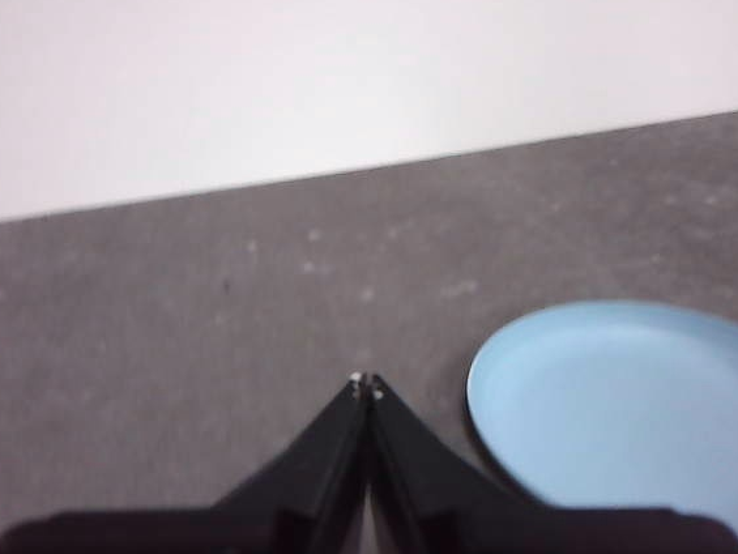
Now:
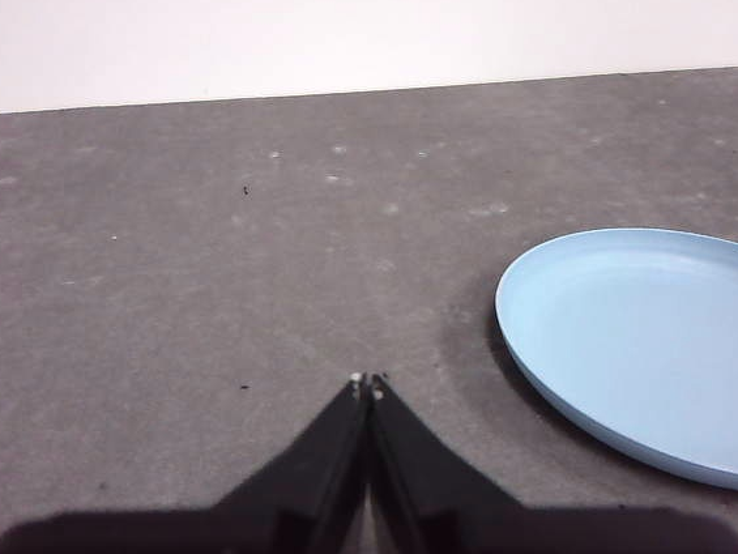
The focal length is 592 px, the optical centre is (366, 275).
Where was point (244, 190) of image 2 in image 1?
[225, 286]
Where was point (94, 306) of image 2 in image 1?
[86, 423]
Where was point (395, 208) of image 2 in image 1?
[370, 293]
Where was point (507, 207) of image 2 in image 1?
[475, 284]
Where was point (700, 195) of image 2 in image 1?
[654, 258]
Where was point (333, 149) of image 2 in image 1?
[309, 236]
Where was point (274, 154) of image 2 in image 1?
[253, 246]
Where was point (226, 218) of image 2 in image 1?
[209, 318]
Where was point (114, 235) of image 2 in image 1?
[102, 345]
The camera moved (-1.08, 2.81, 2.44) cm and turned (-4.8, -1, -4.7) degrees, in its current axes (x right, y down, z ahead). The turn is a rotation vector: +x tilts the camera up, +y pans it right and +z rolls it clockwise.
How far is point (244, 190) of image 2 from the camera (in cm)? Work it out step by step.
Match in image 1: (225, 286)
Lens distortion: small
Without the rotation = (225, 286) rotated by (4.8, 1, 4.7) degrees = (237, 225)
Shift in y = 225 - 190 = 35 px
Pixels from centre = 225 - 275 = -50 px
Depth = (focal length * move down - pixels from centre * move ahead) / shift = (592 * 2.81 - (-50) * 2.44) / 35 = (1663.52 - (-122)) / 35 = 1785.52 / 35 = 51.0 cm
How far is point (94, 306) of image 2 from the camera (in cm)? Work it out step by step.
Match in image 1: (86, 423)
Lens distortion: small
Without the rotation = (86, 423) rotated by (4.8, 1, 4.7) degrees = (94, 348)
Shift in y = 348 - 306 = 42 px
Pixels from centre = 348 - 275 = 73 px
Depth = (focal length * move down - pixels from centre * move ahead) / shift = (592 * 2.81 - 73 * 2.44) / 42 = (1663.52 - 178.12) / 42 = 1485.4 / 42 = 35.4 cm
